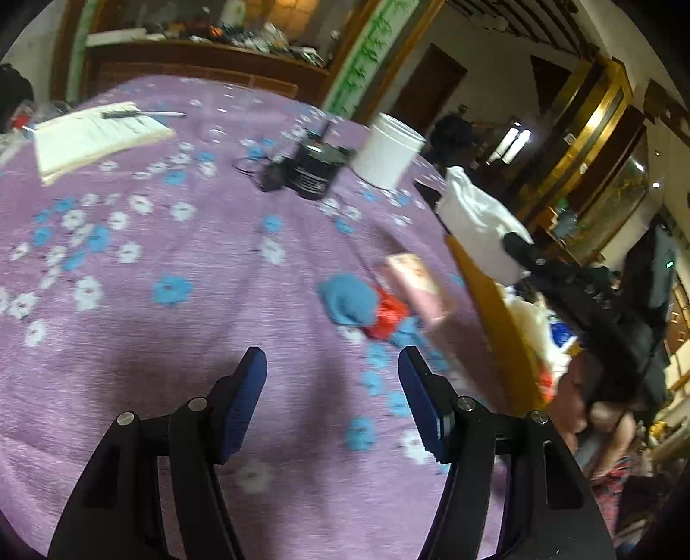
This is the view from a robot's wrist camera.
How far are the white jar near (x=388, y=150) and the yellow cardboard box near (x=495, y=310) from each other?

27.0 cm.

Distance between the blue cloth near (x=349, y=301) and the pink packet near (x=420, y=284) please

8.0 cm.

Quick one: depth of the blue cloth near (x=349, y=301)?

19.7 cm.

